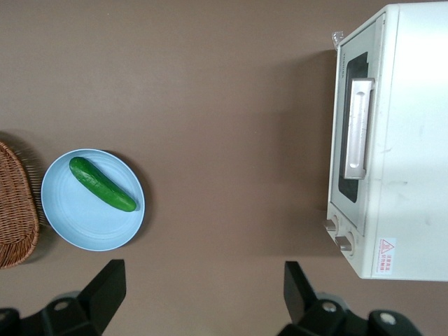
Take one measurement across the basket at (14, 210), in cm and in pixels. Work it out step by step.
Physical size ≈ 21.8 cm
Opposite edges: (19, 161), (19, 262)
Size in pixels = 262 − 161 = 101 px
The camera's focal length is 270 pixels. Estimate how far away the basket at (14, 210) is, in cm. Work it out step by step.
Depth = focal length × physical size / size in pixels = 270 × 21.8 / 101 = 58.3 cm
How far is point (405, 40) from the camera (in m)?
0.313
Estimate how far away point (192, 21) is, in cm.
51.0
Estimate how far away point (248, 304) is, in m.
0.623
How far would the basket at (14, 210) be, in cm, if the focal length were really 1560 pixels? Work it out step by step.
Depth = focal length × physical size / size in pixels = 1560 × 21.8 / 101 = 336.7 cm
